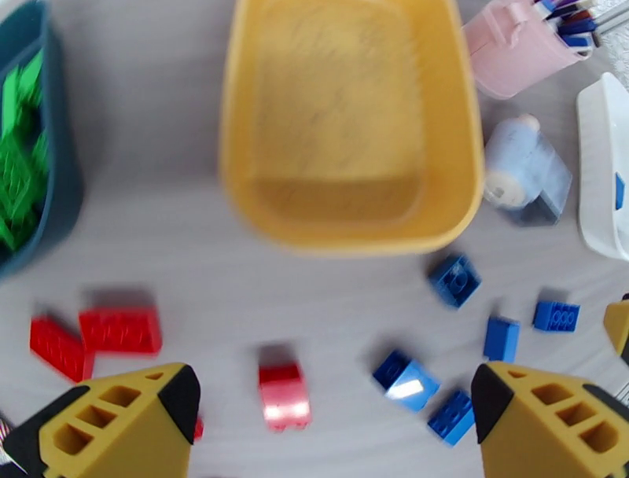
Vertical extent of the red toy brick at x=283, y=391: 3 centimetres.
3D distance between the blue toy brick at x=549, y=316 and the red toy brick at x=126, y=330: 38 centimetres.
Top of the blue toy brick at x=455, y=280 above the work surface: 2 centimetres.
